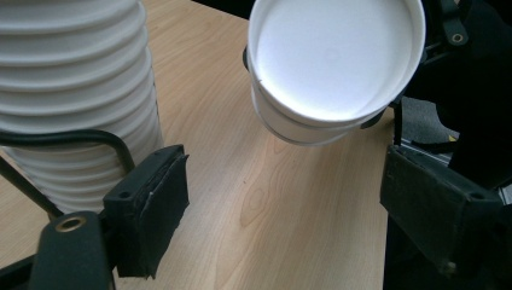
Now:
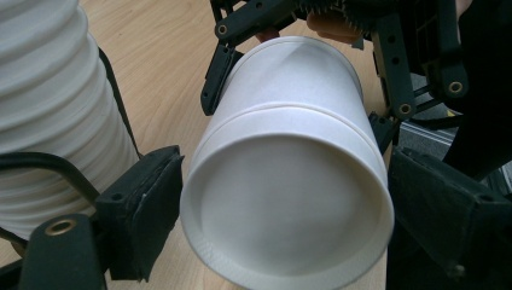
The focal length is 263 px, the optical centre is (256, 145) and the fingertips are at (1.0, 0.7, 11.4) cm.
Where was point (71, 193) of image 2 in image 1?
[120, 171]
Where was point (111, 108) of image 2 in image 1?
[153, 105]
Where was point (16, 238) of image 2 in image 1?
[55, 211]
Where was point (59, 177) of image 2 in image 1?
[114, 154]
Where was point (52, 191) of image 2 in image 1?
[104, 168]
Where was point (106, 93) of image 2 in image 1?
[152, 93]
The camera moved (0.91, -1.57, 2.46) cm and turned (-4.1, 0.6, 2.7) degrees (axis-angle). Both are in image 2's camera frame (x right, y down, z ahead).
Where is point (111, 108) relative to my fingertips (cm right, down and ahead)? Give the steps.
Match in image 1: (153, 105)
Lens distortion: small
Without the rotation = (153, 105) rotated by (4.1, -0.6, -2.7) degrees = (146, 90)
Parallax in x = 146 − 111 = 35 px
Pixels from centre = 146 − 256 = -110 px
Depth = (focal length × move right − pixels from centre × move ahead) / parallax = (263 × 0.91 − (-110) × 2.46) / 35 = (239.33 − (-270.6)) / 35 = 509.93 / 35 = 14.6 cm
Right of the camera = (x − centre x) × depth / focal length = (111 − 256) × 14.6 / 263 = -8.0 cm
Down from the camera = (y − centre y) × depth / focal length = (108 − 145) × 14.6 / 263 = -2.1 cm
Offset = (right, down, depth) − fingertips = (-8.0, -2.1, 14.6) − (1.0, 0.7, 11.4) = (-9.0, -2.8, 3.2) cm
Between the fingers? no
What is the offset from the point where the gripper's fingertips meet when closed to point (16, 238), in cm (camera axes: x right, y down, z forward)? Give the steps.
Match in image 1: (55, 211)
Lens distortion: small
Without the rotation = (55, 211) rotated by (4.1, -0.6, -2.7) degrees = (57, 201)
Parallax in x = 57 − 16 = 41 px
Pixels from centre = 57 − 256 = -199 px
Depth = (focal length × move right − pixels from centre × move ahead) / parallax = (263 × 0.91 − (-199) × 2.46) / 41 = (239.33 − (-489.54)) / 41 = 728.87 / 41 = 17.8 cm
Right of the camera ≈ -16.4 cm
Down from the camera ≈ 6.4 cm
Offset = (right, down, depth) − fingertips = (-16.4, 6.4, 17.8) − (1.0, 0.7, 11.4) = (-17.4, 5.7, 6.4) cm
Between the fingers? no
